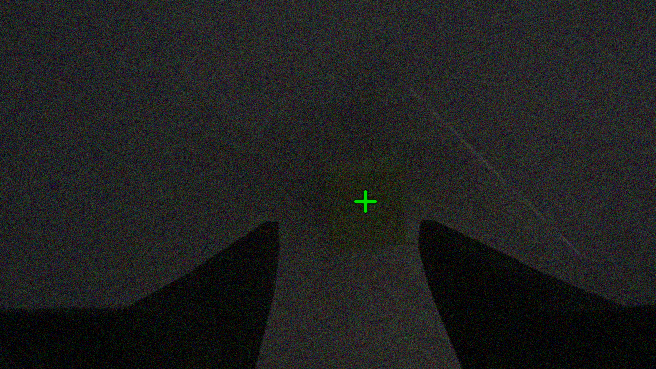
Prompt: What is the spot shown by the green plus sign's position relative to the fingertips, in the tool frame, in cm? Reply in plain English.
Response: To get to the spot shown by the green plus sign: 0 cm to the right, 0 cm up and 2 cm forward.

